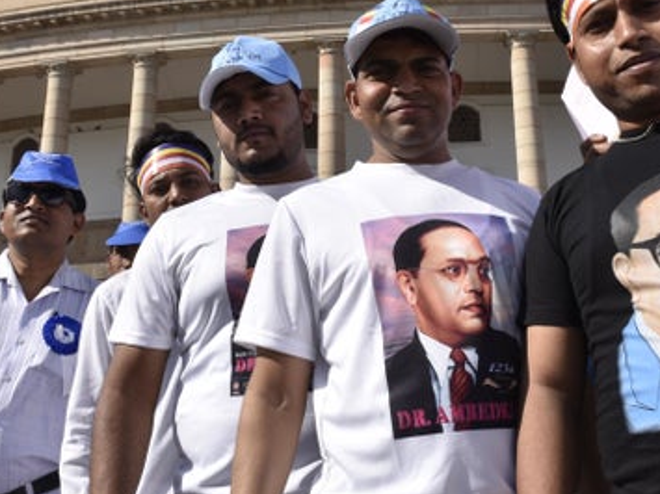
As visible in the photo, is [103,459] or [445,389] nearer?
[445,389]

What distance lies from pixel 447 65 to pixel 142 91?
89.2 feet

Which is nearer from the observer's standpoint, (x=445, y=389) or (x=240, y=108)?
(x=445, y=389)

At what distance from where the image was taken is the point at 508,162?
30455 mm

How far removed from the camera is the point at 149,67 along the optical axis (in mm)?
28874

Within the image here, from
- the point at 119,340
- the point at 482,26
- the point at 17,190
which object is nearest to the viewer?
the point at 119,340

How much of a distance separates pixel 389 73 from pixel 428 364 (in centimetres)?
90

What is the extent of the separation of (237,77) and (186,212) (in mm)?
538

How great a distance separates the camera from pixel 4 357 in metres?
4.57

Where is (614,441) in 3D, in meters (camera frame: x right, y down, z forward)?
(0.62, 0.42, 1.89)

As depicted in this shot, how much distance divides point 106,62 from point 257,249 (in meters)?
28.4

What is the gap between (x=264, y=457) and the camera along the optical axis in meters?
2.24

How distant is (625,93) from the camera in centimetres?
207

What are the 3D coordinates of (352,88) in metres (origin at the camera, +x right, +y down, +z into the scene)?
(0.07, -0.50, 2.70)

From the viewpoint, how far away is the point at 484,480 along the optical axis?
6.81 feet

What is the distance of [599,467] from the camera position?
7.43 feet

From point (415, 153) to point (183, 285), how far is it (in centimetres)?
101

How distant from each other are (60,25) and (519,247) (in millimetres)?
30023

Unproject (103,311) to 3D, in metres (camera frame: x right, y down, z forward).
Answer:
(-0.94, 0.26, 3.73)

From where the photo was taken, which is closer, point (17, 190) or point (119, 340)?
point (119, 340)

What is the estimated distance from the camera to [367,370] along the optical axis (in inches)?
88.9

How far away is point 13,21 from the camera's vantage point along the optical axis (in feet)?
98.3

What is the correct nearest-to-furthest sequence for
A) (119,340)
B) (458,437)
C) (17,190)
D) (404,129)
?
(458,437), (404,129), (119,340), (17,190)
